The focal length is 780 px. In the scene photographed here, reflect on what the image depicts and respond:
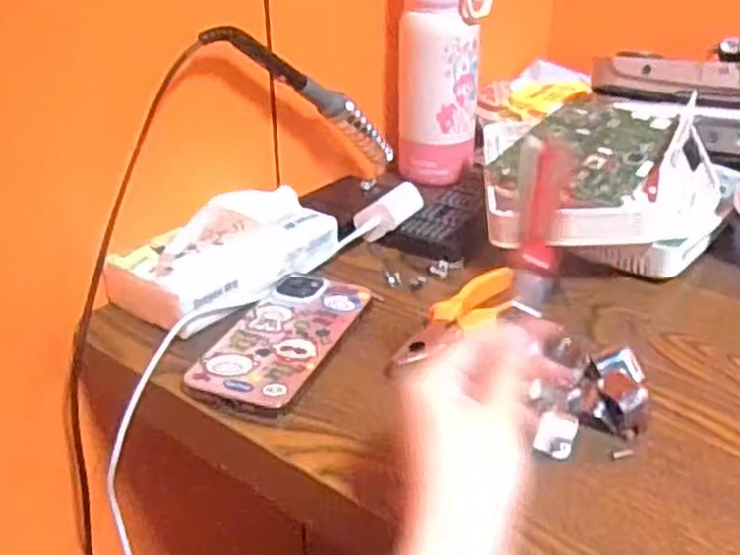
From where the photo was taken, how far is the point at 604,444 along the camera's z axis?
421 millimetres

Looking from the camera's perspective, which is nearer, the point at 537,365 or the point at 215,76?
the point at 537,365

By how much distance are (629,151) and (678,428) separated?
23.7 centimetres

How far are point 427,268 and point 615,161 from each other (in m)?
0.16

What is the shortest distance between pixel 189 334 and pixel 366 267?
0.15 metres

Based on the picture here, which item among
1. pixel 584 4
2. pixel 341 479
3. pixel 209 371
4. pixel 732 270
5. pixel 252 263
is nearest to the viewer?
pixel 341 479

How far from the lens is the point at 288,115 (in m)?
0.66

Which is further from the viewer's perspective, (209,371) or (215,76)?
(215,76)

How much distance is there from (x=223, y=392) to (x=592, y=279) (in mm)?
283

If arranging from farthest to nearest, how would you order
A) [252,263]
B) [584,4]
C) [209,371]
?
[584,4] > [252,263] > [209,371]

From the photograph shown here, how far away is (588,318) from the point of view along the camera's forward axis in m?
0.53

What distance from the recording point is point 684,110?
2.096ft

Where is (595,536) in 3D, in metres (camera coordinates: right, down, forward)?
(0.107, 0.123, 0.371)

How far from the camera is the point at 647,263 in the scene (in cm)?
55.8

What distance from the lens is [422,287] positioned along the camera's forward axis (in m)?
0.57

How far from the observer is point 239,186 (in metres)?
0.61

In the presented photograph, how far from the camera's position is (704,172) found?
2.058ft

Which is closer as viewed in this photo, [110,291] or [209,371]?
[209,371]

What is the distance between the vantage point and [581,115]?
64.0 cm

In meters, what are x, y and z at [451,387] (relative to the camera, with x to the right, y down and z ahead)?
(0.035, 0.048, 0.341)

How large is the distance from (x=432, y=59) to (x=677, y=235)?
0.832 ft

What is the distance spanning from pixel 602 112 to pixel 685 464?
1.086 feet

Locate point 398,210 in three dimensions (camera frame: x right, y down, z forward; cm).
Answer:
(2.2, -5.3, 61.5)
